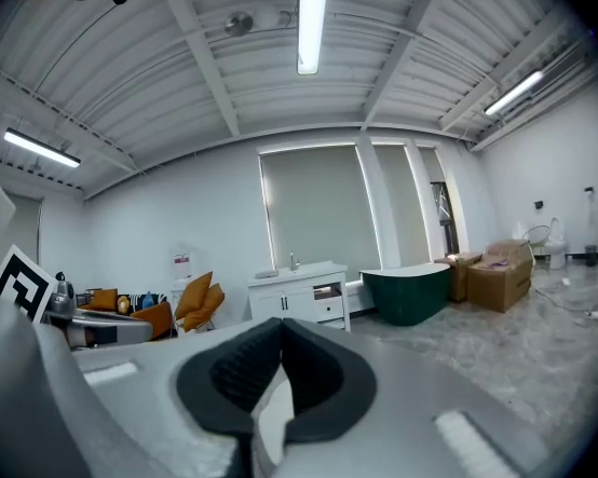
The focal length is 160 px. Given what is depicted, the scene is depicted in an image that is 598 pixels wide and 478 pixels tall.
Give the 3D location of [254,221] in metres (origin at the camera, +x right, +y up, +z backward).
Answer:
(-0.561, 0.219, -1.999)

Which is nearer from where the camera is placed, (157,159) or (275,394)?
(275,394)

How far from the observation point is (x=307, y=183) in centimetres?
217.2

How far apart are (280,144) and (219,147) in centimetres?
87.8

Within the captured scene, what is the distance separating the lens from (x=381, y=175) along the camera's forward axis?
2.16 metres

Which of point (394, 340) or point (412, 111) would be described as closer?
point (394, 340)

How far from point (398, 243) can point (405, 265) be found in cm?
34.8

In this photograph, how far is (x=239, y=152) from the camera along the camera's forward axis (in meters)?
2.04

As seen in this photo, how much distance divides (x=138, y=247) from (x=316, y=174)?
291.4 cm

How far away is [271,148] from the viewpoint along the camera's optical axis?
6.959ft

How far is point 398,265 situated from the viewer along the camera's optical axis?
2045 mm

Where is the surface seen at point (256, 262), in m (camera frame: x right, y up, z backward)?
(-0.524, -0.294, -1.954)

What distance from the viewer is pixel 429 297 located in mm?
1425

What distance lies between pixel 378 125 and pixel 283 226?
6.752 ft

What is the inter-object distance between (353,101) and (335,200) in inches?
54.34

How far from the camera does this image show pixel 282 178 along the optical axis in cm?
215.6

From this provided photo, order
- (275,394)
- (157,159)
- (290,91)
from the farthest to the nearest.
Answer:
1. (157,159)
2. (290,91)
3. (275,394)

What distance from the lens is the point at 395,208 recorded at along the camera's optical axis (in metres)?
2.23

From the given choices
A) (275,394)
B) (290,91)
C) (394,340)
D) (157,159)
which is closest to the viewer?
(275,394)

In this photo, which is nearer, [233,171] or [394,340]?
[394,340]

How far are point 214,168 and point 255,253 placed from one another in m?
1.32

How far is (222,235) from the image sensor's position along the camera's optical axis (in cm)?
194.8

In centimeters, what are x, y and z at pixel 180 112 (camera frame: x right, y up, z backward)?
(-137.3, 153.8, -138.6)
